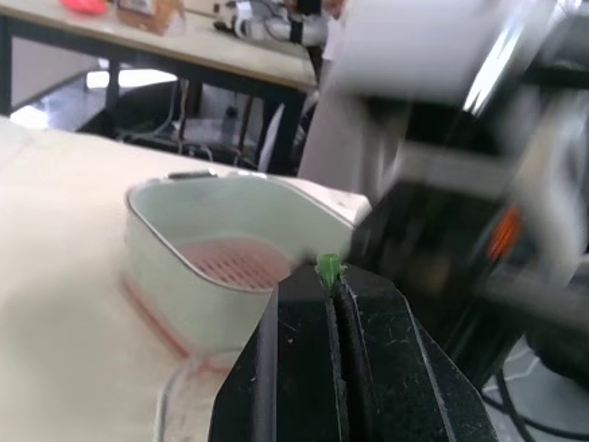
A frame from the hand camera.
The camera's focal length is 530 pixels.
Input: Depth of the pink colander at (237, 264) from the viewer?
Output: Somewhere near 41.9cm.
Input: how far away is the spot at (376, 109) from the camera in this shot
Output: Somewhere near 13.3cm.
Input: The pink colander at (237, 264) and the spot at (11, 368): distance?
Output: Best guess: 17.9cm.
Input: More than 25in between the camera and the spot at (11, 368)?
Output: Nope
